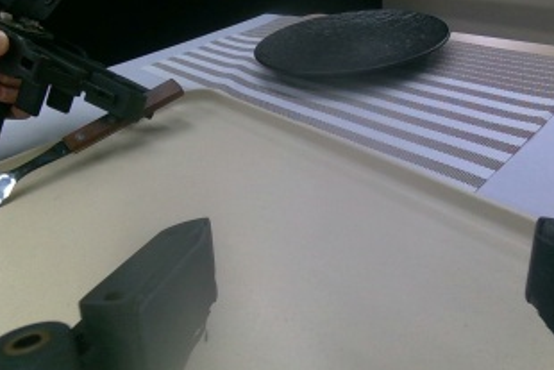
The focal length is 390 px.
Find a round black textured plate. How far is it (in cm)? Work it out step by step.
Position in the image: (369, 40)
Edge pixels: (254, 55), (449, 31)
Apparent size = √((449 − 254)² + (55 − 31)²) = 196 px
Actual size ≈ 20.3 cm
Depth = focal length × actual size ÷ apparent size = 390 × 20.3 ÷ 196 = 40.4 cm
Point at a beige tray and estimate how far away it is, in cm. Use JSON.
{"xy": [379, 331], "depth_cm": 16.2}
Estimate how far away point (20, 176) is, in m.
0.28
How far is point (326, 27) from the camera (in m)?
0.48
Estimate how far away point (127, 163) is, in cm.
29.6
